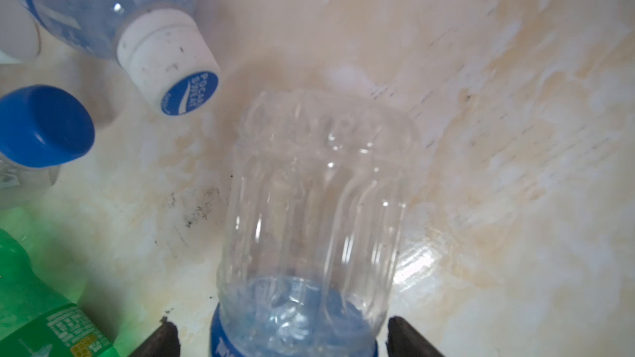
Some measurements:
Operator: If the green bottle at pixel column 29, row 356 and the blue-labelled bottle at pixel column 129, row 24 traded places, would the blue-labelled bottle at pixel column 129, row 24 end up to the right or left of the green bottle at pixel column 29, row 356?
Robot: left
Operator: Which side of the blue-labelled bottle at pixel column 129, row 24, left or right in the image, would need padding to protect it from a sideways knock against the green bottle at pixel column 29, row 356?
Robot: left
